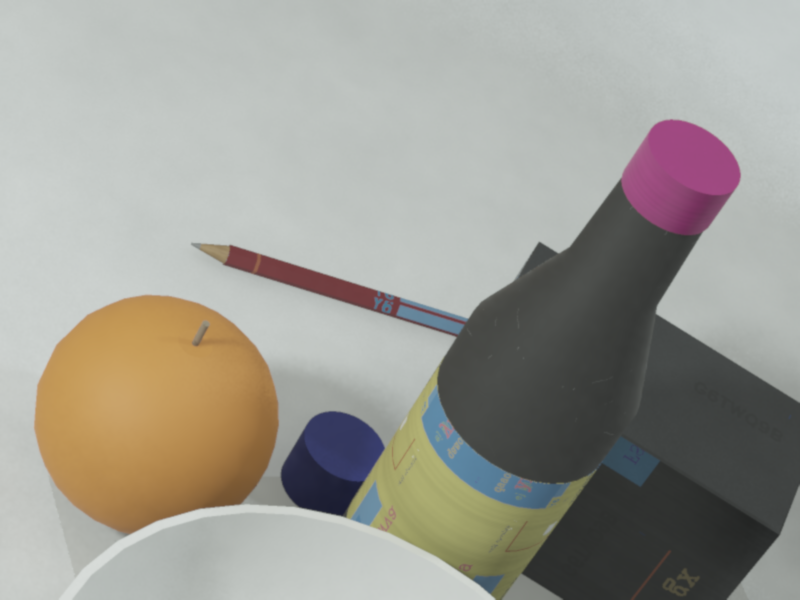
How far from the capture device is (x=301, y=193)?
102.5 centimetres

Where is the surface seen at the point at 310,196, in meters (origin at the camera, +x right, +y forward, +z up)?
(-0.036, 1.026, 0.041)

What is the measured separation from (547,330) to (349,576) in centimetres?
11.2

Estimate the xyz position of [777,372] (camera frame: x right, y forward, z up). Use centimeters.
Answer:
(15.7, 107.1, -3.0)

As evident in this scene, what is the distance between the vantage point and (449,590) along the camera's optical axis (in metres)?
0.820

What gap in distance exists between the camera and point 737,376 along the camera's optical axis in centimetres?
92.6

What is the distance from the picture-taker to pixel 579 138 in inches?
44.28

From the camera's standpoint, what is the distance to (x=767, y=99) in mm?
1204

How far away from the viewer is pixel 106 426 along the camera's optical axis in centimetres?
82.3

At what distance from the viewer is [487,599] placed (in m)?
0.817

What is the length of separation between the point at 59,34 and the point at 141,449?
0.265 m

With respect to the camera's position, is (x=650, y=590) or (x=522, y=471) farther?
(x=650, y=590)

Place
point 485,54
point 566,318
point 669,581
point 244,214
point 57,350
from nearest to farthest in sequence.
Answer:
point 566,318
point 57,350
point 669,581
point 244,214
point 485,54

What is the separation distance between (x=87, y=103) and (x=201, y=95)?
0.053 m

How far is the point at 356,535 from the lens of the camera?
0.815 m

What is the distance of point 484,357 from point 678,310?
301 millimetres

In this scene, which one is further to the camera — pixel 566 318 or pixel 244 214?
pixel 244 214

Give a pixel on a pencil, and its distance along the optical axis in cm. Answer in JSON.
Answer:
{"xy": [334, 288], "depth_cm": 98.6}
